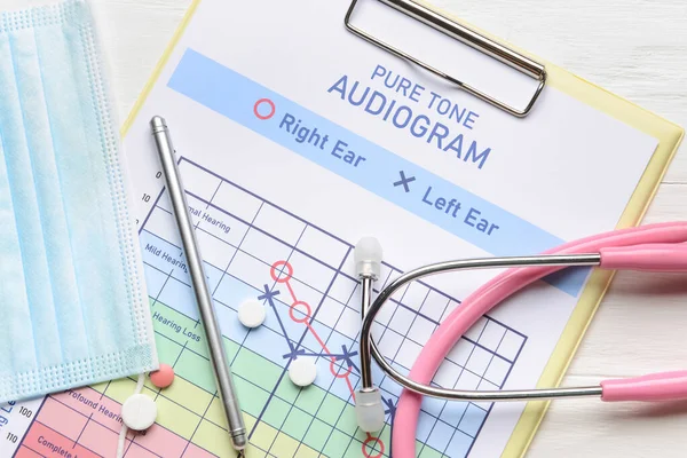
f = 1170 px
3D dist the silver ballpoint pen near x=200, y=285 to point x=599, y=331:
172 millimeters
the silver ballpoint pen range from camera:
499 millimeters
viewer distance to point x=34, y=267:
502 millimeters
